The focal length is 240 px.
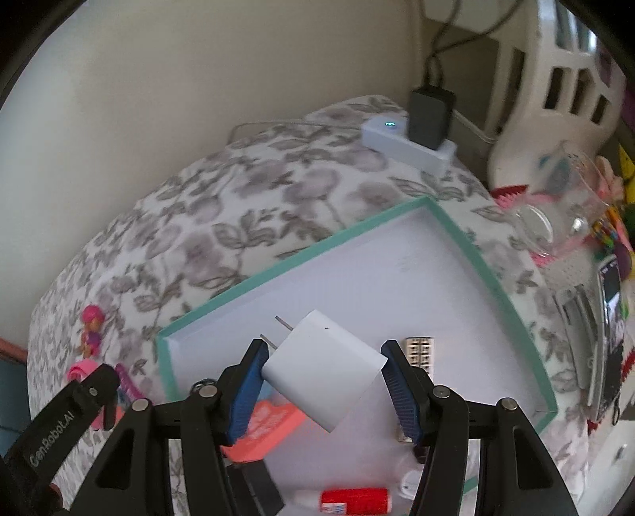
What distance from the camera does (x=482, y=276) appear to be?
176 millimetres

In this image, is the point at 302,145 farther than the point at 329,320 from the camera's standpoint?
Yes

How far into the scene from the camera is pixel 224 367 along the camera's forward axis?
0.202 m

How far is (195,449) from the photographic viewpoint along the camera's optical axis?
48 millimetres

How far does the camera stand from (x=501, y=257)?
0.640 ft

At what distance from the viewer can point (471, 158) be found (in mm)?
302

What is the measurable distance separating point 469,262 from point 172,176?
46.4 cm

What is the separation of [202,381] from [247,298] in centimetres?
8.8

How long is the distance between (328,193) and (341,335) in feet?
0.644

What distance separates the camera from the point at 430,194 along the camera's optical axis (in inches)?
9.39

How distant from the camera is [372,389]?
17.4 centimetres

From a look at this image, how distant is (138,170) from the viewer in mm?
332

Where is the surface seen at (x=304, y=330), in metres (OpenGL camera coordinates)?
(-0.007, -0.022, -0.107)

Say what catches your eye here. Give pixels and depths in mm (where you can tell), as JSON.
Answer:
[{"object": "red-capped tube", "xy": [353, 502]}, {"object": "white plug-in charger", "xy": [324, 369], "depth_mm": 97}, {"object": "white basket", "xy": [556, 79]}, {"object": "small metal strip", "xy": [418, 351], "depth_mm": 164}, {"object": "coral block", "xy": [266, 430], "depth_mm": 144}, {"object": "power strip", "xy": [397, 139], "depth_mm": 242}]

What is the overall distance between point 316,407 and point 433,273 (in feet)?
0.528

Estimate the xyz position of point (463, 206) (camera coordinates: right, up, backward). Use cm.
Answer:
(15.4, 8.0, -22.5)

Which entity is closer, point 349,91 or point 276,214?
point 276,214

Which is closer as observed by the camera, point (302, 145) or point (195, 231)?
point (195, 231)
